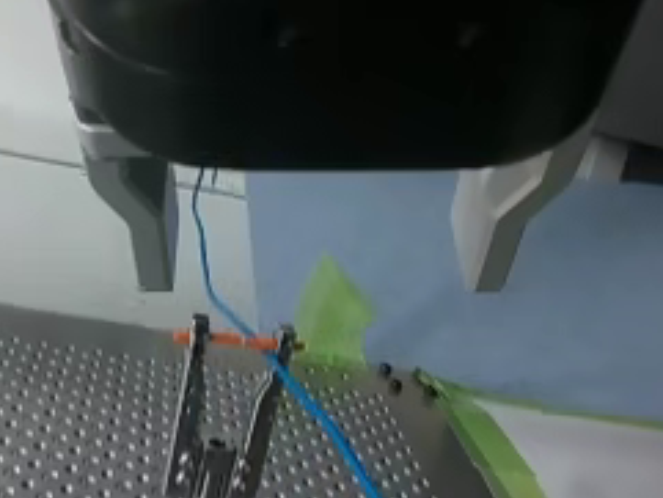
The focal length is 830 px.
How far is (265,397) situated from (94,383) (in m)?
0.322

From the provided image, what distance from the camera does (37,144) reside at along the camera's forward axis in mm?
1067

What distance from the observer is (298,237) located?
1.001 meters

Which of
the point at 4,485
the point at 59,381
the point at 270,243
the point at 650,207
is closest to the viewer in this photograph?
the point at 4,485

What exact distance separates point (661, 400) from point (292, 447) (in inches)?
18.11

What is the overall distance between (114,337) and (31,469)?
7.96 inches

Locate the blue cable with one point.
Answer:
(334, 438)

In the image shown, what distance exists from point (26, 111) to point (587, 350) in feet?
2.707

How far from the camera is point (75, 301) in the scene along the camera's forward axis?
111.8cm

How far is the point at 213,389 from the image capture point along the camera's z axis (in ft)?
1.960

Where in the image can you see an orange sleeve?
(226, 337)

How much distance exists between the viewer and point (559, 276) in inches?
39.77

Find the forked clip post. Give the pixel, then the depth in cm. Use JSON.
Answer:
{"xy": [193, 411], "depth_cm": 26.7}

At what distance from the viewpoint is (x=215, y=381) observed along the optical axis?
0.612 m

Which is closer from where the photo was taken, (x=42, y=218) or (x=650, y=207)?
(x=42, y=218)

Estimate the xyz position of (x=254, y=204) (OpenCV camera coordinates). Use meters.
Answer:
(-0.097, -0.055, 1.046)

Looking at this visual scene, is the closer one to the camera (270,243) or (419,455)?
(419,455)

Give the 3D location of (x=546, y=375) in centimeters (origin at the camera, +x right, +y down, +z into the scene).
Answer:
(21.2, 12.6, 85.7)

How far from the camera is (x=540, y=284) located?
99.1 centimetres

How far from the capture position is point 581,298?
3.204 ft
